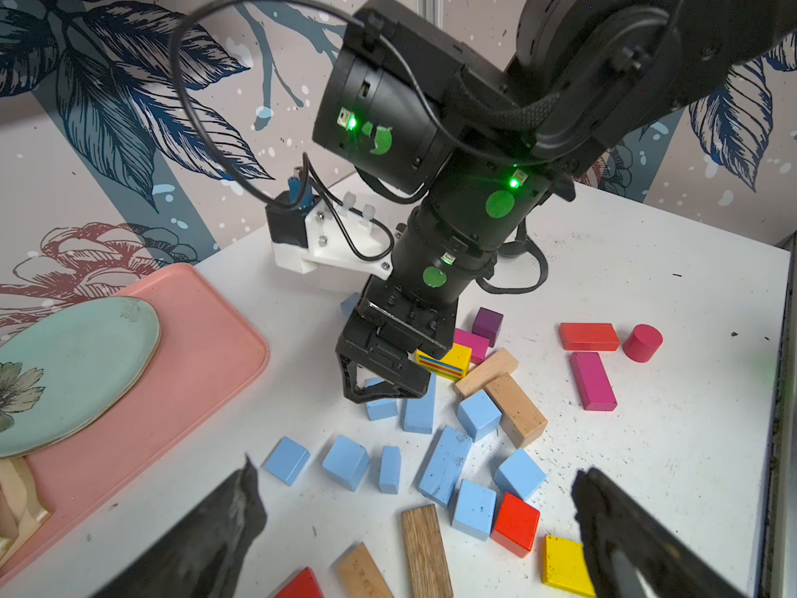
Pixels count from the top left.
Which vertical rule-of-thirds line is the red block at column 583, row 337 farther from: left or right? Answer: left
Dragging a cursor across the photo from the left edge to the right edge, which would it pass first, the light blue block at column 443, row 469 or the red block at column 583, row 337? Answer: the light blue block
Picture a shutter sliding down over the image from the top. Which gets covered first: the light blue block at column 443, row 469 or the red block at column 583, row 337? Answer: the red block
